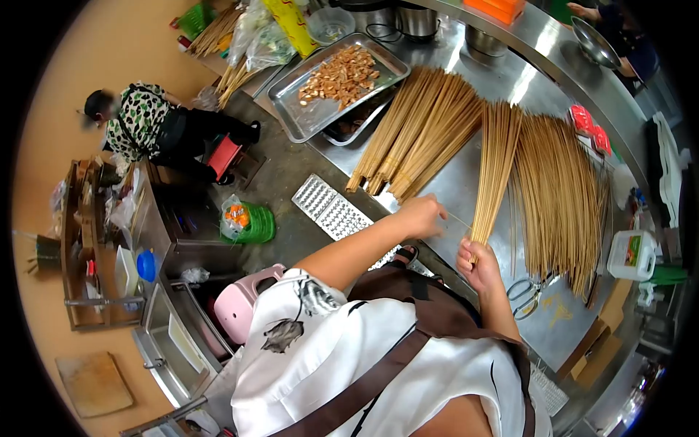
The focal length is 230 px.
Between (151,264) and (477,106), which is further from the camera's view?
(151,264)

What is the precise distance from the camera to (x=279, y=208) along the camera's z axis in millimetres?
1543

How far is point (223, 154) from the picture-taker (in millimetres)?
1373

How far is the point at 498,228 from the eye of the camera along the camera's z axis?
0.505 meters

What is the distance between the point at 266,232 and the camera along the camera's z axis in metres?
1.396

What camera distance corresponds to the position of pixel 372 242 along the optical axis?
1.184 feet

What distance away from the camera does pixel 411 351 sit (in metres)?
0.196

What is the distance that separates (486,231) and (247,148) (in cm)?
181.2

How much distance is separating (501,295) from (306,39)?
95.8 centimetres

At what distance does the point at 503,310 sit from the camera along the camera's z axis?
1.098ft

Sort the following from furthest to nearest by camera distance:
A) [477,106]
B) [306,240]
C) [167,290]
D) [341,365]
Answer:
[306,240]
[167,290]
[477,106]
[341,365]

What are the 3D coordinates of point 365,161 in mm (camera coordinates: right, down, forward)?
(29, -146, 553)

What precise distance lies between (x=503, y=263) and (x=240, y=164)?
188.3 cm

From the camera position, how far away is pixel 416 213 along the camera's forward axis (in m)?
0.378

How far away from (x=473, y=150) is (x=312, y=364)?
2.120 feet

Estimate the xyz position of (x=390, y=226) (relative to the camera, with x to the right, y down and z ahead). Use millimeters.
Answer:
(60, 10, 369)

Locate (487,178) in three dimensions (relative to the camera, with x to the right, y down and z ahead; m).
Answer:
(0.275, -0.086, 0.399)

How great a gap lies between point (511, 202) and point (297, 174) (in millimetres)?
1383

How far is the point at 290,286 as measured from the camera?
0.275 meters

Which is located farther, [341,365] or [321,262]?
[321,262]

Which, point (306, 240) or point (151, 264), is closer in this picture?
point (151, 264)

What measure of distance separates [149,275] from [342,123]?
122.7cm

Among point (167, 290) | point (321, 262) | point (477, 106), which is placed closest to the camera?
point (321, 262)
